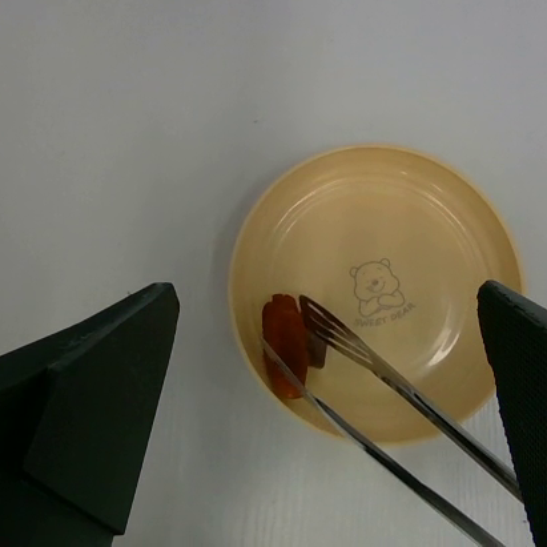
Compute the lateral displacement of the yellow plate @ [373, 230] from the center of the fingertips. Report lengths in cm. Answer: Right: 3.6cm
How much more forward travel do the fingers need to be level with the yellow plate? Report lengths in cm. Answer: Around 15.7cm
